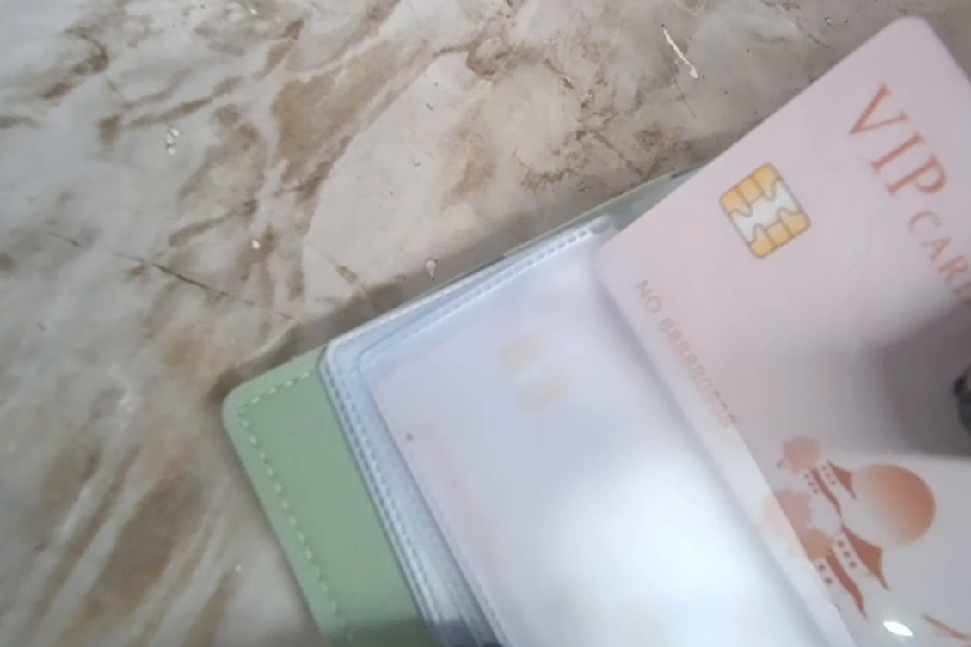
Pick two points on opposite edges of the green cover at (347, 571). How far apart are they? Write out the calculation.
Real size ≈ 1.6 cm
Edge pixels: (302, 589), (394, 553)
Apparent size = √((394 - 302)² + (589 - 553)²) = 99 px
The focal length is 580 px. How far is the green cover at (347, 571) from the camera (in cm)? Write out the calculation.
Distance from the camera = focal length · real size / apparent size = 580 · 1.6 / 99 = 9.4 cm
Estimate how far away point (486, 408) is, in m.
0.112
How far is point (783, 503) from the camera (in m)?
0.109
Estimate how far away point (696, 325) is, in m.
0.113
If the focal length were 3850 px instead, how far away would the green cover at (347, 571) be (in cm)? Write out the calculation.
Distance from the camera = focal length · real size / apparent size = 3850 · 1.6 / 99 = 62.2 cm
